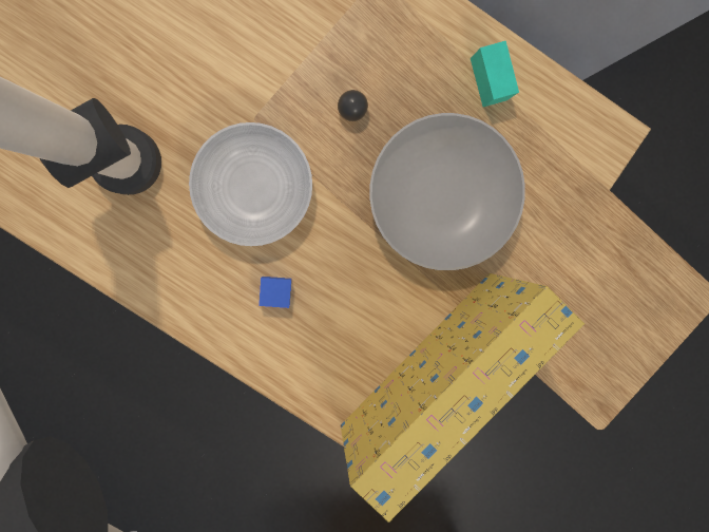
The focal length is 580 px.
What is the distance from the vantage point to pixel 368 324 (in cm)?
79.8

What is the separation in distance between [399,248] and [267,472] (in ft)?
3.648

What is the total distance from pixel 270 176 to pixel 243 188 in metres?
0.040

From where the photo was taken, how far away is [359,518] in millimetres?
1666

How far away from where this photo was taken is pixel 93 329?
5.172 feet

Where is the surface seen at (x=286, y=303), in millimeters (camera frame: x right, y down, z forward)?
(-89, 49, 760)

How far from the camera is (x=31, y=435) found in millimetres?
1579

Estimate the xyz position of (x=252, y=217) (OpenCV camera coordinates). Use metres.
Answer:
(-0.136, -0.064, 0.773)

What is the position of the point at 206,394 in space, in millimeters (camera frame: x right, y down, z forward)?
(-413, 356, 1611)

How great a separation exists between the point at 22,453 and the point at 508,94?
26.21 inches

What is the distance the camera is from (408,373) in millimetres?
745

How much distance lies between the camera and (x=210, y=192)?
75.7cm

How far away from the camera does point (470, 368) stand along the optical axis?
61.1 centimetres

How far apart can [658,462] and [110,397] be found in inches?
61.77

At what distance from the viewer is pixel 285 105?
77.2cm

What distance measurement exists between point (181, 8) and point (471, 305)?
539 millimetres

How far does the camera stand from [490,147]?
76.9 cm

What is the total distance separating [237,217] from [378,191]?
0.617 ft
